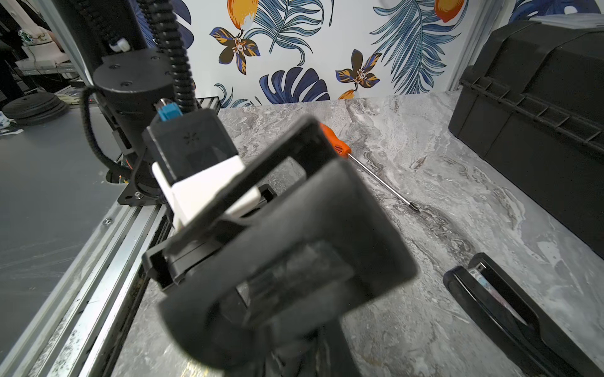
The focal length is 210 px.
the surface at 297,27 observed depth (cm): 55
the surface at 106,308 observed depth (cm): 23
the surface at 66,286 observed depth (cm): 25
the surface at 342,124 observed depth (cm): 50
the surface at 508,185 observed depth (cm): 34
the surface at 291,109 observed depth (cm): 57
